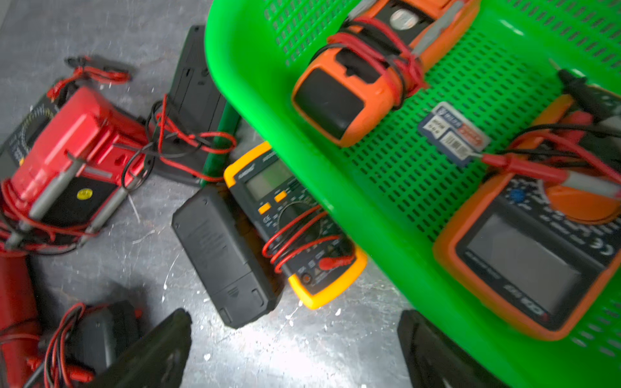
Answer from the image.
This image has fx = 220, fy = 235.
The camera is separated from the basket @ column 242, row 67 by 16 cm.
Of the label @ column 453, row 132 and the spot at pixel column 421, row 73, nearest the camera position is the spot at pixel column 421, row 73.
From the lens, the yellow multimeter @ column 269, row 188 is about 20 cm away.
